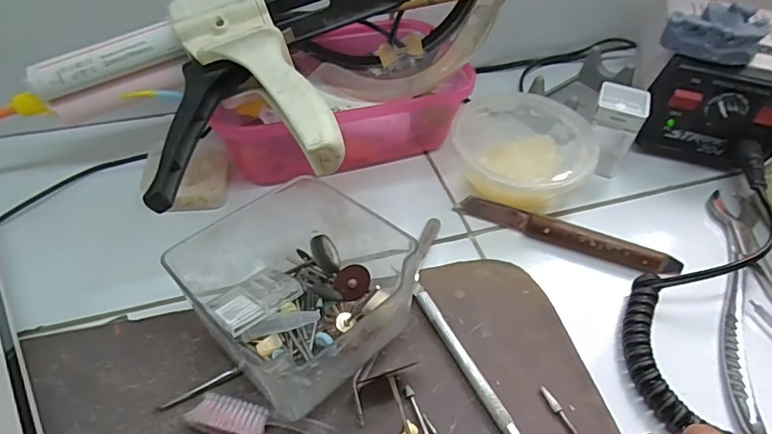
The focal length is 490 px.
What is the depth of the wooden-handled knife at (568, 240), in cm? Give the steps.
Opposite edges: (459, 202), (682, 270)
Real span across the line of sight ≈ 16.0 cm
Span in pixels = sqrt((682 - 459)^2 + (270 - 202)^2) = 233 px
Depth = focal length * real span / span in pixels = 490 * 16.0 / 233 = 33.6 cm
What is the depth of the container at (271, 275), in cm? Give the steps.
Opposite edges: (243, 372), (436, 218)
Real span across the line of sight ≈ 13.7 cm
Span in pixels = sqrt((436 - 243)^2 + (372 - 218)^2) = 247 px
Depth = focal length * real span / span in pixels = 490 * 13.7 / 247 = 27.2 cm
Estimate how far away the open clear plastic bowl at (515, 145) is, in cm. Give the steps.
Opposite edges: (454, 146), (599, 146)
Real span across the line of sight ≈ 10.9 cm
Span in pixels = 599 - 454 = 145 px
Depth = focal length * real span / span in pixels = 490 * 10.9 / 145 = 36.8 cm
